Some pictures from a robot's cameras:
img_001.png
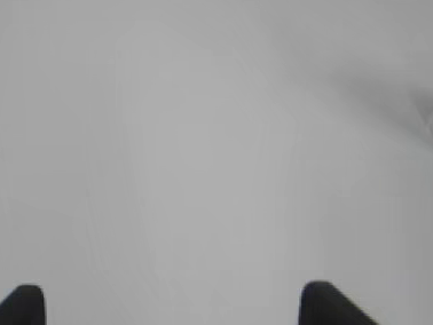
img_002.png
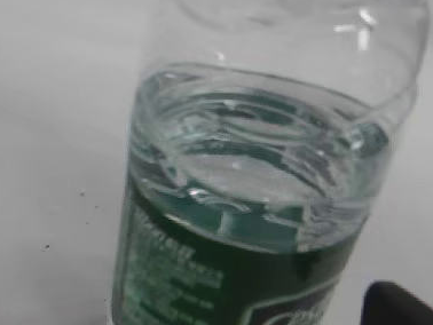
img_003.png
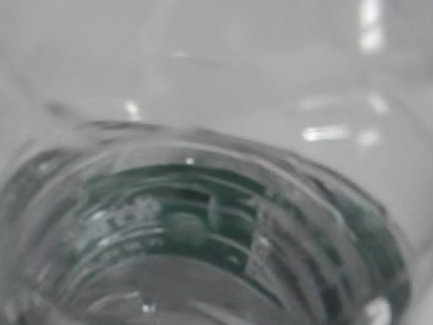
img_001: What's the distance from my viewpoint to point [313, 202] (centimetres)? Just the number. 40.6
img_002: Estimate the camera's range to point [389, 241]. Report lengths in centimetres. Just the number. 26.6
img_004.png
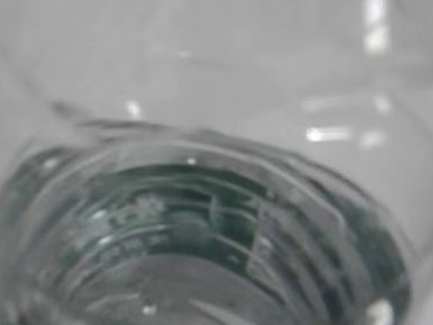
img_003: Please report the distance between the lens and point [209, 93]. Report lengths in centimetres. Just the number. 27.6
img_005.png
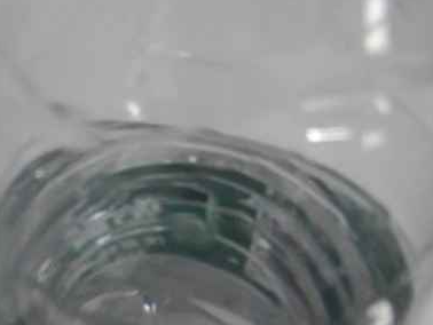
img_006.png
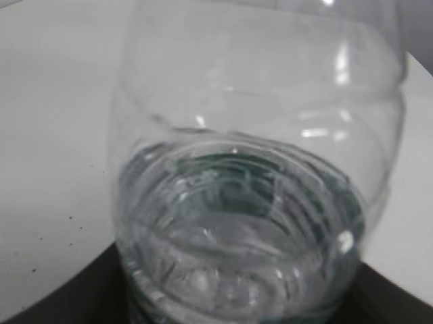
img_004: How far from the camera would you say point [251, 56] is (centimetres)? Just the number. 30.1
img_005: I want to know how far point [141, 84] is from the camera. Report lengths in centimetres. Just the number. 27.9
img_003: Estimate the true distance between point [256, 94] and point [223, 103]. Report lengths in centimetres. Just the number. 1.9
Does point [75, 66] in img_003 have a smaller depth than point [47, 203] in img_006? no
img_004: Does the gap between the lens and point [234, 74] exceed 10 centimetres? yes
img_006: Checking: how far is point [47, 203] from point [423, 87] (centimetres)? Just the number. 34.6
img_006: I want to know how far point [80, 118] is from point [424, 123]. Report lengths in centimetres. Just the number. 27.8
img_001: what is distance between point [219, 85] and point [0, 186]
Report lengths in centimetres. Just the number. 20.0
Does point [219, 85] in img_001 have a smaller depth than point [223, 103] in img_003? no
